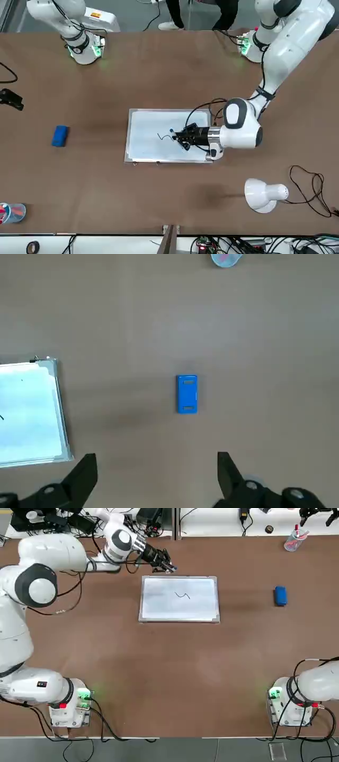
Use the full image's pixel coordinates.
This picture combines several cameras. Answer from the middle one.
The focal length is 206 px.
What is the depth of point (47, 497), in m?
0.091
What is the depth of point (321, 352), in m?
0.599
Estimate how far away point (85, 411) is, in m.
0.591
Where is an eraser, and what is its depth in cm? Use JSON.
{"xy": [186, 394], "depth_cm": 56.9}
